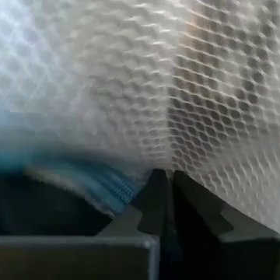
I want the depth gap: how far behind pixel (27, 265) is pixel (140, 210) in m?
0.035
Order pixel (119, 250) and pixel (148, 219) by distance to the camera: which is closest?
pixel (119, 250)
How much extra depth does pixel (144, 201) have over pixel (15, 251) in m?
0.041
What's the camera depth reading for pixel (140, 233) in m?
0.058
What is the distance between pixel (140, 233) and pixel (119, 250), measured point to point in m?
0.025
